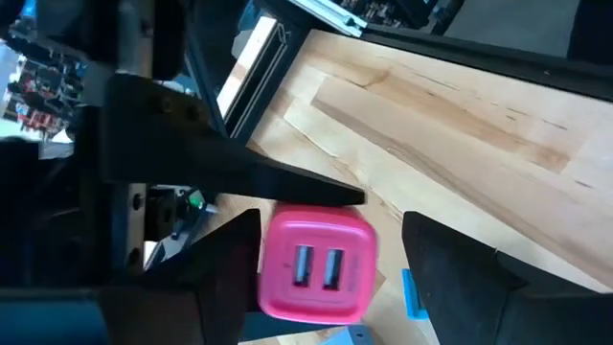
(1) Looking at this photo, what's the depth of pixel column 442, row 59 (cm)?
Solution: Maybe 27.7 cm.
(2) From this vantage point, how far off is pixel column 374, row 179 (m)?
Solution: It's roughly 0.293 m from the lens.
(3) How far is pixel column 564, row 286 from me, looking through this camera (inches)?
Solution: 2.3 in.
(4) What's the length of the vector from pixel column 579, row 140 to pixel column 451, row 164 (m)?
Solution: Estimated: 0.079 m.
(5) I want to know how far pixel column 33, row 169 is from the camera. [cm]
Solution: 9.0 cm.
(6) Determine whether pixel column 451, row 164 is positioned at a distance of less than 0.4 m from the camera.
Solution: Yes
